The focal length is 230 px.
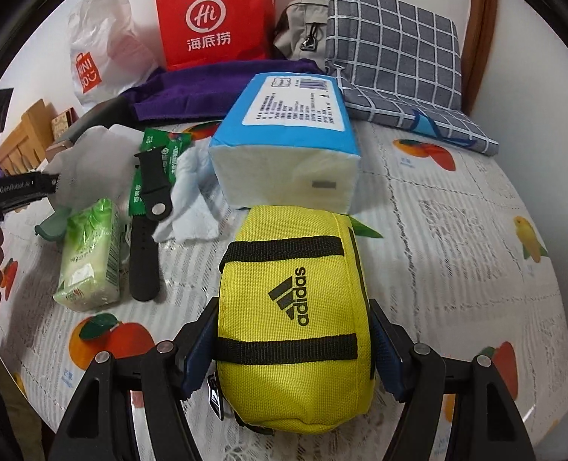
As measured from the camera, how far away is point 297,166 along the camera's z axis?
0.130m

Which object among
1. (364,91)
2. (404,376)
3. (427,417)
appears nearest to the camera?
(427,417)

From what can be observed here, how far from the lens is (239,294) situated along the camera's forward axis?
0.101 meters

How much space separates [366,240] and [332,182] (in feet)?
0.147

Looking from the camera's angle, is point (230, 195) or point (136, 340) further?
point (230, 195)

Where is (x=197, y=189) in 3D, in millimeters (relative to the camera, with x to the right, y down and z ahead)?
(-67, -32, 170)

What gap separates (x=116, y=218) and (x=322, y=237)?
142mm

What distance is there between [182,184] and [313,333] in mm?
142

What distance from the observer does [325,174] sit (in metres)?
0.133

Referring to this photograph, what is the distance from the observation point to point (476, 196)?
0.182 m

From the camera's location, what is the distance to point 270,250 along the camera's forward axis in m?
0.111

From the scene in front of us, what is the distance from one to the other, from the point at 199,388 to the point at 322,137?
136 mm

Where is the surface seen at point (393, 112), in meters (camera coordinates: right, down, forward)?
(0.131, -0.146, 0.232)

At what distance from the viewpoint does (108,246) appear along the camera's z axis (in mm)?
118

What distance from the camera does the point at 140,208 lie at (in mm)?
153

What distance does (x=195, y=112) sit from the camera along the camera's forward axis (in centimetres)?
24.7

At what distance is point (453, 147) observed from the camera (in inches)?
9.36

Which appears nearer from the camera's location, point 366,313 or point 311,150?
point 366,313

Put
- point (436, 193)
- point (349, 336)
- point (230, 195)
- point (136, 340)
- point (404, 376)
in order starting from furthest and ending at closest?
point (436, 193) > point (230, 195) > point (136, 340) > point (349, 336) > point (404, 376)

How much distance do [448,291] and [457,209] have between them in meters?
0.090

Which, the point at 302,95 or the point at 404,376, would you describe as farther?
the point at 302,95

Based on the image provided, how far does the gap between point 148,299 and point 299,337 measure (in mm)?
92

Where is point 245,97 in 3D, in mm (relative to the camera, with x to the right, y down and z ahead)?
(-32, -107, 164)
